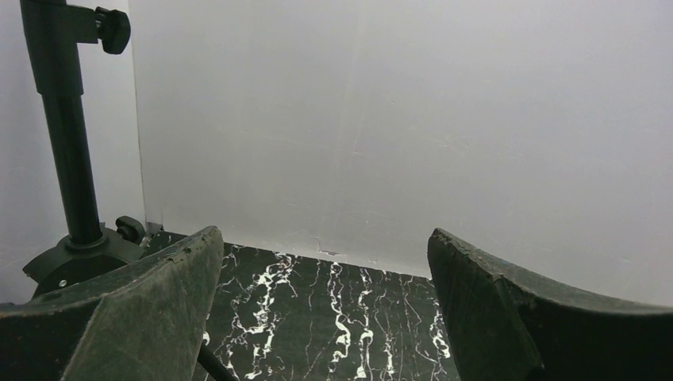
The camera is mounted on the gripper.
Relative to the camera, pixel <77, 304> sits at a depth of 2.6 inches.
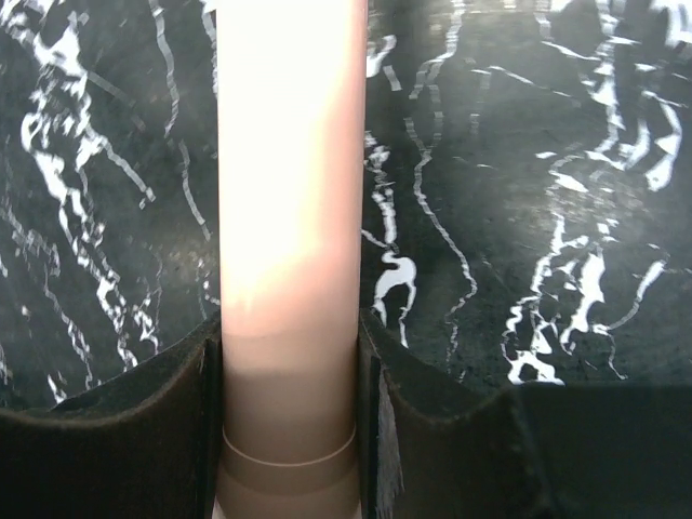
Relative to the camera, pixel <87, 93> sits at a depth of 9.6 inches.
